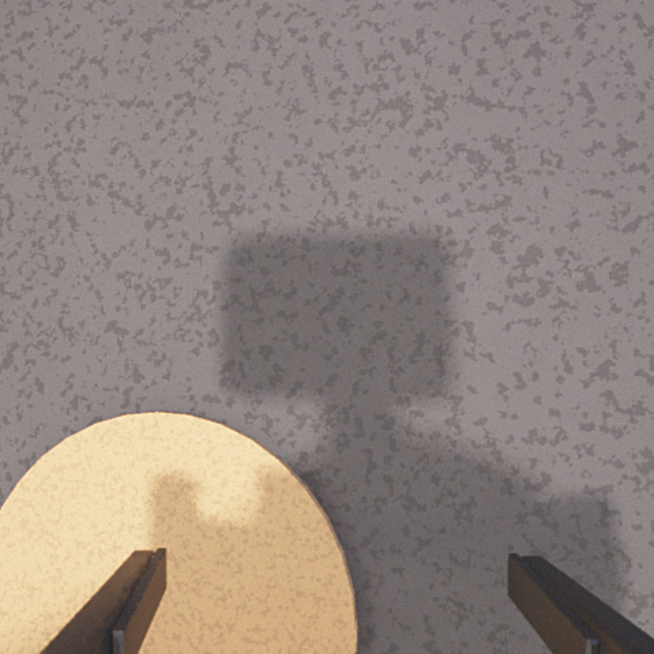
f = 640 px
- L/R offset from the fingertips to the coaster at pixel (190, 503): 3 cm left
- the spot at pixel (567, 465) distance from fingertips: 6 cm
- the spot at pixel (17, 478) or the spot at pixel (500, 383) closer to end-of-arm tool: the spot at pixel (500, 383)
